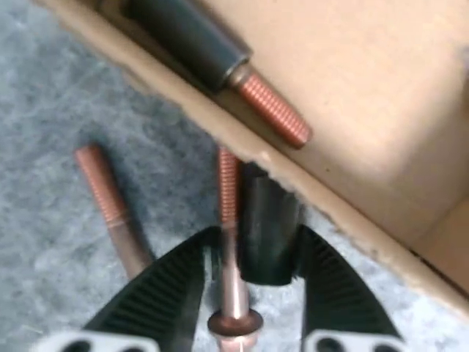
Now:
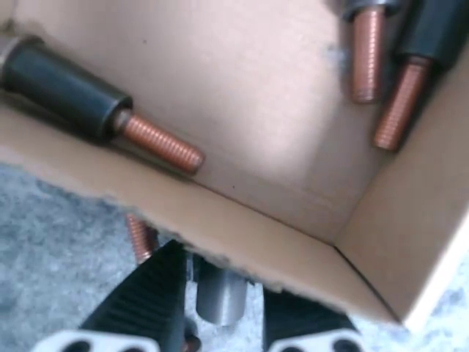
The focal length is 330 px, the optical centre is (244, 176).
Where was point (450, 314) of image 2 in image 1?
out of view
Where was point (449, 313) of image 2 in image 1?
out of view
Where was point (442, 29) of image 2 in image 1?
out of view
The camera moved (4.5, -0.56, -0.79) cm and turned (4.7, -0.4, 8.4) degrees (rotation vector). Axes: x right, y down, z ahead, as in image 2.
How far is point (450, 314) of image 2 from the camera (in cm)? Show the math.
In image 1: out of view, so can't triangulate
Estimated depth ≈ 13.7 cm
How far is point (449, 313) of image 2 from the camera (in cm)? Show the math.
In image 1: out of view, so can't triangulate
Estimated depth ≈ 13.7 cm
